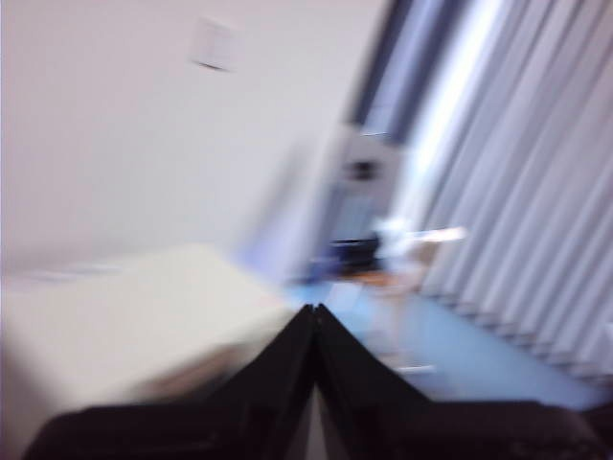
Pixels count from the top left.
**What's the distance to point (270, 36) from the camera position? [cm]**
98.8 centimetres

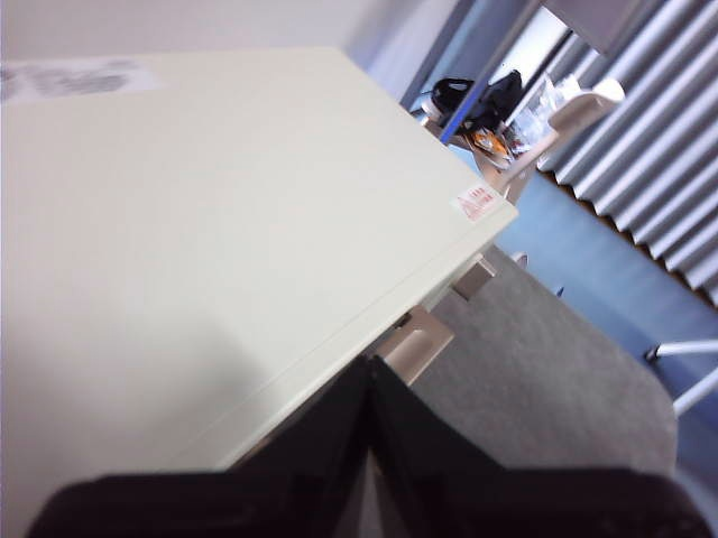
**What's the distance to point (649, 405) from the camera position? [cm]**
64.8 centimetres

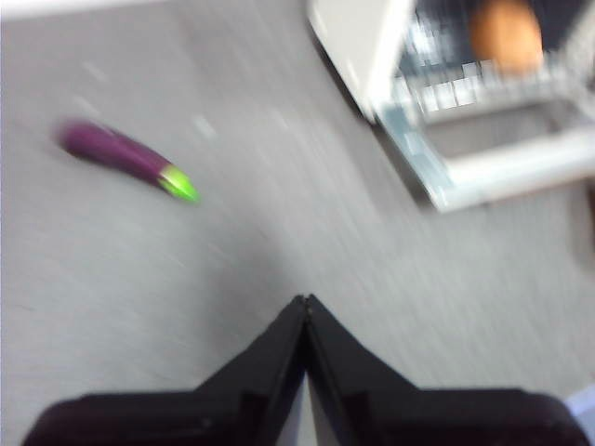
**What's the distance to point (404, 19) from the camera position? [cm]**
39.6 centimetres

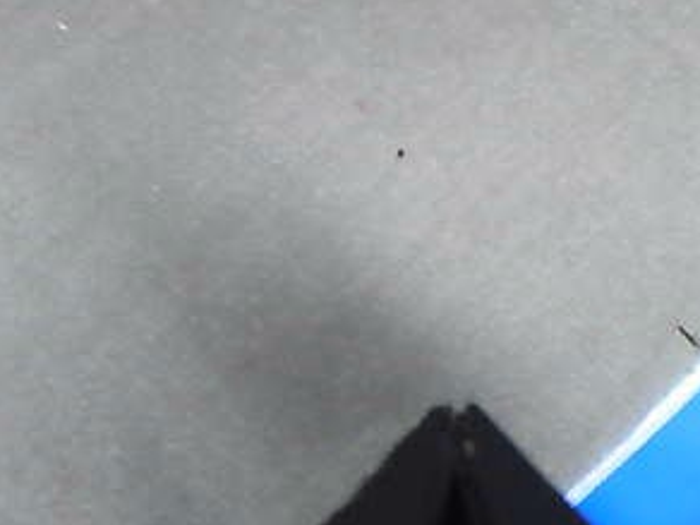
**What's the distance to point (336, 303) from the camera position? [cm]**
35.7 centimetres

